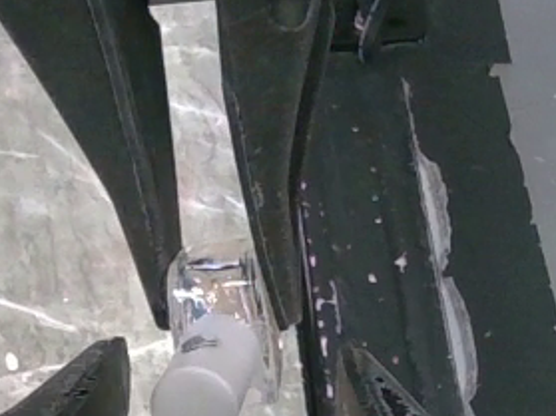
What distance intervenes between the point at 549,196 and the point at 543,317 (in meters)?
0.065

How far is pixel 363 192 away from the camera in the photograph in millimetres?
436

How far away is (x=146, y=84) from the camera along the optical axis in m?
0.161

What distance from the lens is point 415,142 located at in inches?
17.50

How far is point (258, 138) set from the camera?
16.4 cm

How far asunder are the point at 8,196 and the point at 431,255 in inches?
8.31

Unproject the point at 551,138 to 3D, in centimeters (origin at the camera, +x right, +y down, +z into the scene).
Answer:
(14.2, -3.6, 45.2)

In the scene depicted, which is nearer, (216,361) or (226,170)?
(216,361)

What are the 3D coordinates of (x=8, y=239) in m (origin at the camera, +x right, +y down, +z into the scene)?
(-0.131, 0.016, 0.418)

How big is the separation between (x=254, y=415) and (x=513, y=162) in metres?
0.185

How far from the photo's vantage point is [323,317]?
1.344 ft

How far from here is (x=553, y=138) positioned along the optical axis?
0.452 metres

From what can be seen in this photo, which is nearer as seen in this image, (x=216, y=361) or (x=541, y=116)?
(x=216, y=361)

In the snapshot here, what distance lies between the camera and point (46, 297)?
0.408 meters

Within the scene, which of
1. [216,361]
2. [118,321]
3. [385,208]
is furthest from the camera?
[385,208]

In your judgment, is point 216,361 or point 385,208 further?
point 385,208

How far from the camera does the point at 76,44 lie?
5.79 inches

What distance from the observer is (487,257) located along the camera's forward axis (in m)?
0.423

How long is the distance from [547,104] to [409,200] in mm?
95

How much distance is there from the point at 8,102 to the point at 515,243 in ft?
0.878

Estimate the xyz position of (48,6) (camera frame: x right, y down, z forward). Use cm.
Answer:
(-3.7, -3.2, 14.1)

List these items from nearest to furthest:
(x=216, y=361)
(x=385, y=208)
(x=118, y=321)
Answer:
(x=216, y=361) < (x=118, y=321) < (x=385, y=208)

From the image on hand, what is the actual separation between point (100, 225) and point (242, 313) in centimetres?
26.3
